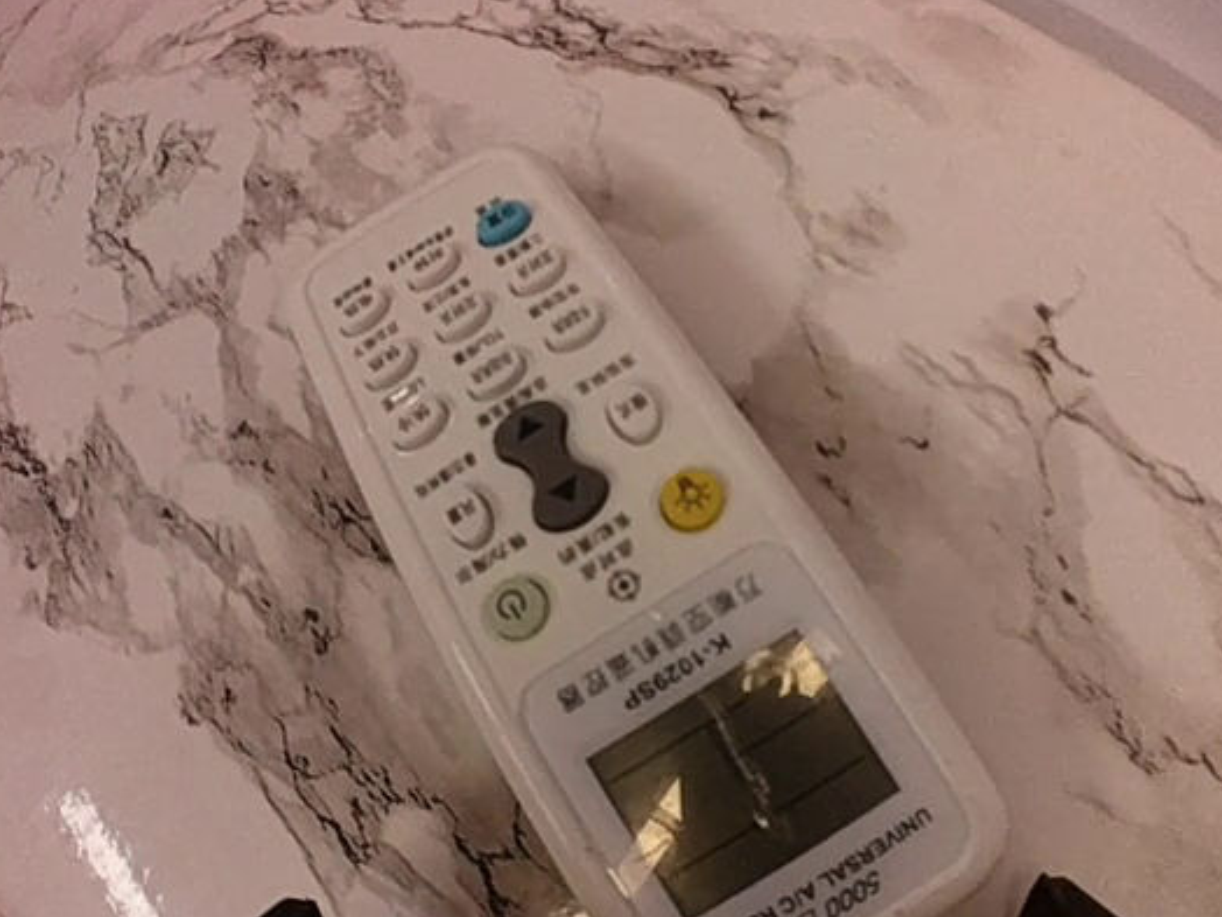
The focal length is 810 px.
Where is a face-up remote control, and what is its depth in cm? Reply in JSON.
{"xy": [728, 752], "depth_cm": 8.9}
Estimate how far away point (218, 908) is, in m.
0.113
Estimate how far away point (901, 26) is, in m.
0.145
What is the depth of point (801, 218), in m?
0.134
